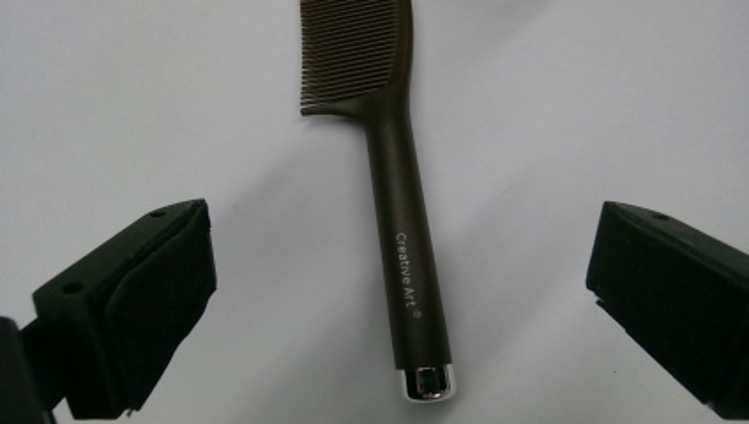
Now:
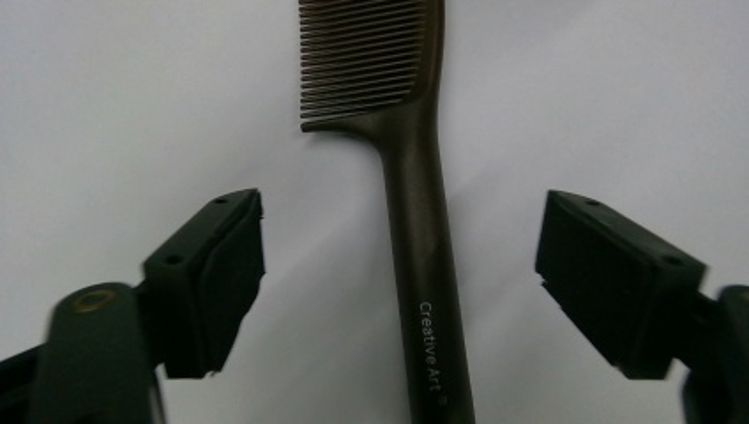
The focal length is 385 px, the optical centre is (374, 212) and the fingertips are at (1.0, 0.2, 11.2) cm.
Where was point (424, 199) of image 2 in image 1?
[402, 172]
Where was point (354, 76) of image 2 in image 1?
[343, 69]
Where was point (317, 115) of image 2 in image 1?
[313, 101]
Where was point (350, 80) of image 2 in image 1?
[339, 68]
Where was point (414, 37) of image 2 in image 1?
[390, 29]
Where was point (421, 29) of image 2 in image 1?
[395, 21]
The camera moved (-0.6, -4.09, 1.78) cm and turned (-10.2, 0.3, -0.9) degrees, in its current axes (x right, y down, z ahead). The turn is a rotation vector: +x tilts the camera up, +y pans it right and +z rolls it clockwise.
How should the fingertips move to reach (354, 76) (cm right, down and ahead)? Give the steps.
Match in image 1: (343, 69)
Lens distortion: small
With the camera's turn undone = (343, 69) rotated by (10.2, -0.3, 0.9) degrees = (341, -16)
Parallax in y = -16 - 76 = -92 px
Pixels from centre = -16 - 212 = -228 px
Depth = (focal length * move down - pixels from centre * move ahead) / parallax = (385 * (-4.09) - (-228) * 1.78) / (-92) = (-1574.65 - (-405.84)) / (-92) = -1168.81 / (-92) = 12.7 cm
Right of the camera = (x - centre x) * depth / focal length = (354 - 374) * 12.7 / 385 = -0.7 cm
Down from the camera = (y - centre y) * depth / focal length = (76 - 212) * 12.7 / 385 = -4.5 cm
From the fingertips = (right, down, depth) - fingertips = (-0.7, -4.5, 12.7) - (1.0, 0.2, 11.2) = (-1.7, -4.7, 1.5) cm
Is that point where the fingertips would close? no
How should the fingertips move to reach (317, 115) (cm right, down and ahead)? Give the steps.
Match in image 1: (313, 101)
Lens distortion: small
With the camera's turn undone = (313, 101) rotated by (10.2, -0.3, 0.9) degrees = (309, 21)
Parallax in y = 21 - 115 = -94 px
Pixels from centre = 21 - 212 = -191 px
Depth = (focal length * move down - pixels from centre * move ahead) / parallax = (385 * (-4.09) - (-191) * 1.78) / (-94) = (-1574.65 - (-339.98)) / (-94) = -1234.67 / (-94) = 13.1 cm
Right of the camera = (x - centre x) * depth / focal length = (317 - 374) * 13.1 / 385 = -1.9 cm
Down from the camera = (y - centre y) * depth / focal length = (115 - 212) * 13.1 / 385 = -3.3 cm
From the fingertips = (right, down, depth) - fingertips = (-1.9, -3.3, 13.1) - (1.0, 0.2, 11.2) = (-2.9, -3.5, 1.9) cm
Is that point where the fingertips would close? no
